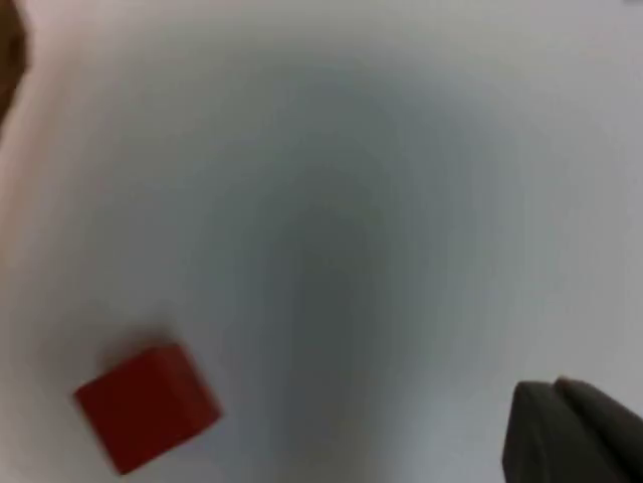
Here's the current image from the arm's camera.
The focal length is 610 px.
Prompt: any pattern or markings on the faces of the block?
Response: No, the faces in view look plain, with no visible markings.

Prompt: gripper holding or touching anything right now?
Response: No, the dark gripper tip in view isn't holding or touching any object.

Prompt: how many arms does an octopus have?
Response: An octopus has eight arms.

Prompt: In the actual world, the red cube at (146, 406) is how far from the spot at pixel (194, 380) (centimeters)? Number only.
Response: 4

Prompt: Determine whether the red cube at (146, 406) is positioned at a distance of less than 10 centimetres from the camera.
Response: No

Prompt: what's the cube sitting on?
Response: A pale grey-white surface.

